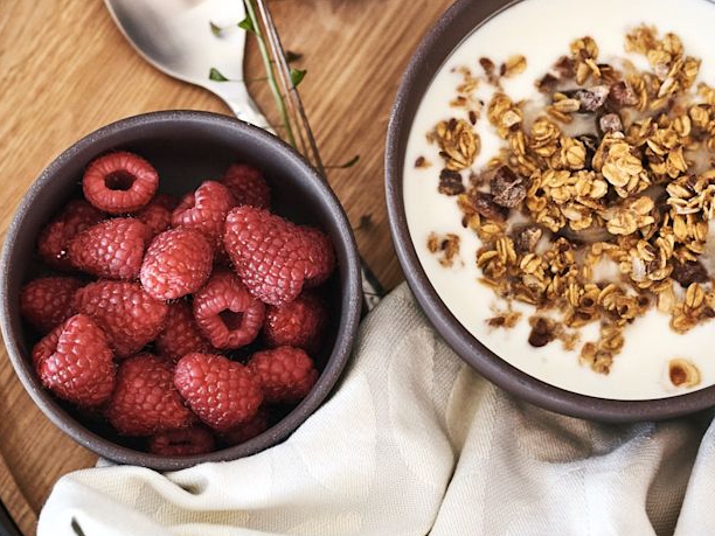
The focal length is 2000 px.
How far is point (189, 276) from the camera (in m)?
0.513
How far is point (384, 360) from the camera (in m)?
0.533
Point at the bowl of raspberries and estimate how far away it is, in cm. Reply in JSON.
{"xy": [178, 291], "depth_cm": 51.2}
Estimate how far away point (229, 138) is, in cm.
54.3
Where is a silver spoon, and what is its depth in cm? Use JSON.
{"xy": [179, 8], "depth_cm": 57.9}
